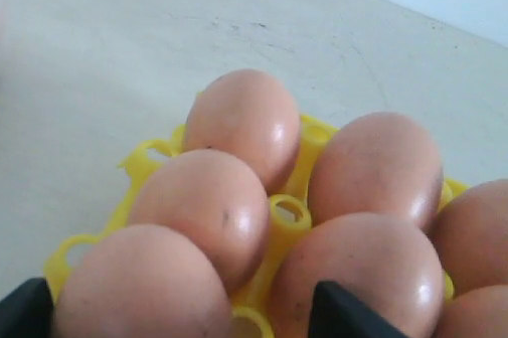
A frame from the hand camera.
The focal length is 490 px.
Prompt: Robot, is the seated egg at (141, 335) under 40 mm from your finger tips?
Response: Yes.

